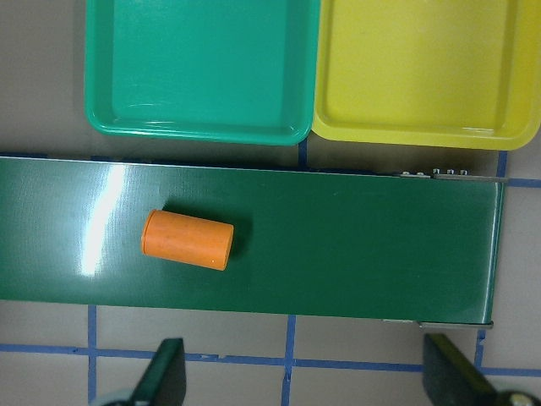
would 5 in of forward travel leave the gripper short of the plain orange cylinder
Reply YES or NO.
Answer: YES
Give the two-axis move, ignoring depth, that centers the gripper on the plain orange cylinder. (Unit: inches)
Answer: 4.1 to the left, 0.1 up
